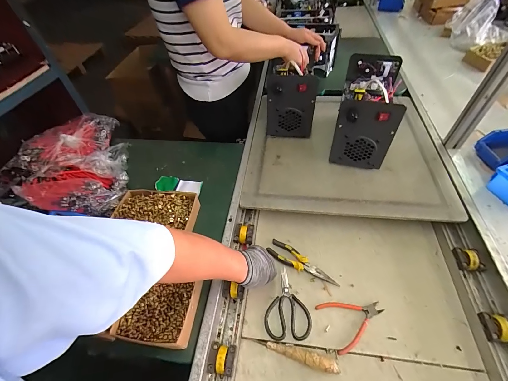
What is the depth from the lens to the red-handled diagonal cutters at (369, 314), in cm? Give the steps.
Edges: (314, 308), (384, 308)
Real size parallel to the image plane ≈ 15.8 cm
Size in pixels = 384 − 314 = 70 px
Focal length ≈ 250 px
Distance = focal length × real size ÷ size in pixels = 250 × 15.8 ÷ 70 = 56.4 cm
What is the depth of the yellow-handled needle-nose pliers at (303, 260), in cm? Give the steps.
Edges: (269, 247), (339, 286)
Real size parallel to the image plane ≈ 21.1 cm
Size in pixels = √((339 − 269)² + (286 − 247)²) = 80 px
Distance = focal length × real size ÷ size in pixels = 250 × 21.1 ÷ 80 = 65.9 cm
